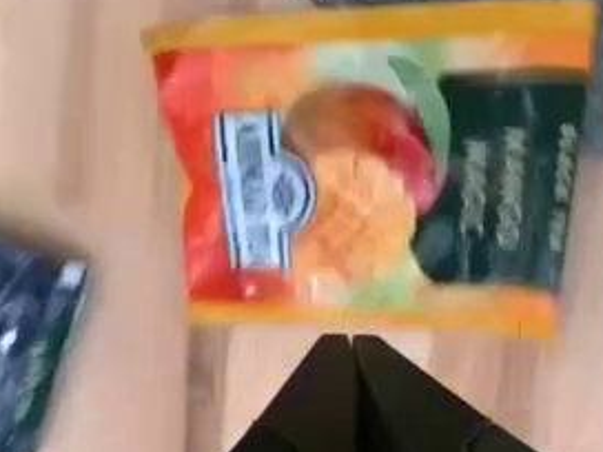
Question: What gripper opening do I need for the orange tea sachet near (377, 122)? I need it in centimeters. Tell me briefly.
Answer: About 7.2 centimeters.

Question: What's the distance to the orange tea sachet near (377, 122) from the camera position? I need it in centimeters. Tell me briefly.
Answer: The orange tea sachet near (377, 122) sits about 12.8 centimeters away.

